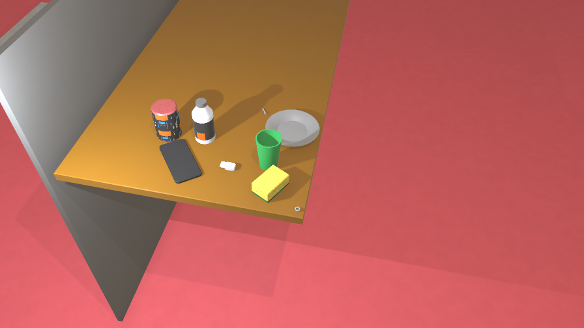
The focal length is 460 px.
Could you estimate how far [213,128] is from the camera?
1366 millimetres

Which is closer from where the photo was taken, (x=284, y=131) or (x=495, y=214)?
(x=284, y=131)

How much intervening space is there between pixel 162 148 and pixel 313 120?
46.4cm

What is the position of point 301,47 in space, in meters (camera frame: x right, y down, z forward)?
(0.036, -0.442, 1.754)

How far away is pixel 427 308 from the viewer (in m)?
2.078

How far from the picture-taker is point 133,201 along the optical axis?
1.877 metres

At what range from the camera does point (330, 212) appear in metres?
2.414

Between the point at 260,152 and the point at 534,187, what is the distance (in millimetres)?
1967

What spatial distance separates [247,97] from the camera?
1540 millimetres

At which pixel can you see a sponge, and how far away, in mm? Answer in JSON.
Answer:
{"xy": [270, 183], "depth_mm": 1240}

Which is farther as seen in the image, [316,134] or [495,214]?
[495,214]

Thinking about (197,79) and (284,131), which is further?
(197,79)

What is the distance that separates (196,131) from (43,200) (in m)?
1.462

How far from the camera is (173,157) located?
1.332 m

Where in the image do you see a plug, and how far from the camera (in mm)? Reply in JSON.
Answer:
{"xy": [228, 166], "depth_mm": 1309}

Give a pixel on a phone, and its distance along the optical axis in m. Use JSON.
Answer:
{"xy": [180, 161], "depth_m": 1.323}

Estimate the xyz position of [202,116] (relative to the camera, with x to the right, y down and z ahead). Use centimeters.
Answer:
(-25.3, -13.3, 131.1)

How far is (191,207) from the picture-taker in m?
2.397

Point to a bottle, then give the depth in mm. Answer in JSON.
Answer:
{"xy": [203, 122], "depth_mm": 1322}

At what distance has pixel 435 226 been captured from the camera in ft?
7.826

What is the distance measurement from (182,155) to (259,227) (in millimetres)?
1062
